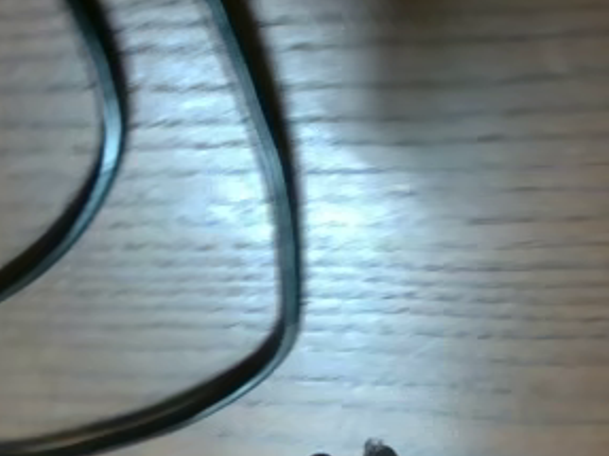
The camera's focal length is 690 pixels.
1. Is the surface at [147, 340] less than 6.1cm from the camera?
Nope
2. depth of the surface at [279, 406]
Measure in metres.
Approx. 0.156m
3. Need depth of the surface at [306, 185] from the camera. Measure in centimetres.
Approx. 12.0cm
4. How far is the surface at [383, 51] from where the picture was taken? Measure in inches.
Approx. 4.1in
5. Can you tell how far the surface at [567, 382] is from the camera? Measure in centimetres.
Approx. 14.5cm
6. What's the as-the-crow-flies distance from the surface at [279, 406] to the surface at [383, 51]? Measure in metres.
Approx. 0.087m
